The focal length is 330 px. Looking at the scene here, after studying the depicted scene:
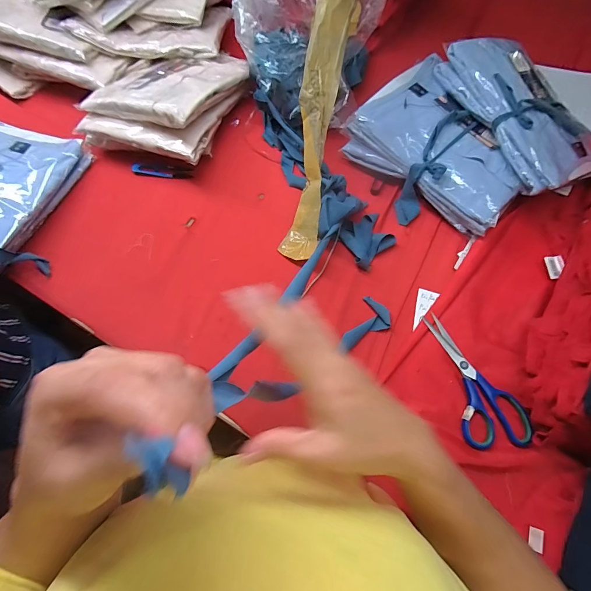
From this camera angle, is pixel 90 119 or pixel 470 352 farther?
pixel 90 119

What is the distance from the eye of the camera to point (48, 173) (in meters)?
0.521

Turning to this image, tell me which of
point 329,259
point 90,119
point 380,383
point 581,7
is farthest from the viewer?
point 581,7

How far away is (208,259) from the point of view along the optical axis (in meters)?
0.501

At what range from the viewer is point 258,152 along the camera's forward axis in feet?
1.875

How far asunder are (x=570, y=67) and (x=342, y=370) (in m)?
0.785

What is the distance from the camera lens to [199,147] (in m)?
0.517

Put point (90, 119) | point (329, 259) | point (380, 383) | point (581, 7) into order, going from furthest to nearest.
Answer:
point (581, 7)
point (90, 119)
point (329, 259)
point (380, 383)

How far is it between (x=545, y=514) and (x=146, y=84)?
78.4 cm

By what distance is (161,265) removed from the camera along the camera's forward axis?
0.506 metres

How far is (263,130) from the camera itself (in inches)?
22.88

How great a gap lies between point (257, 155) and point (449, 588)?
58.0 cm

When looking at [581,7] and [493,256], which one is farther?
[581,7]

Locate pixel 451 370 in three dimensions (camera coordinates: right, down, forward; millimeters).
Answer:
(205, 98, 432)

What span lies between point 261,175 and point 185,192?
13.2cm

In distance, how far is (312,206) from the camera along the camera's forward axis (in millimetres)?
493

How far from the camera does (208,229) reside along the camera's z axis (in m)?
0.522

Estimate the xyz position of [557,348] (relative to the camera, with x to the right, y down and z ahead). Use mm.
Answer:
(312, 63, 394)

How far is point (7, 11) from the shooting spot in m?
0.558

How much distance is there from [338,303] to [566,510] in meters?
0.340

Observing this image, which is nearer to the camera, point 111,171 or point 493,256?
point 493,256

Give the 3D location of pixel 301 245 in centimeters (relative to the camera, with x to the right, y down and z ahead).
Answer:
(0.9, -7.4, 48.9)

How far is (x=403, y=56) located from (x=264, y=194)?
1.370ft
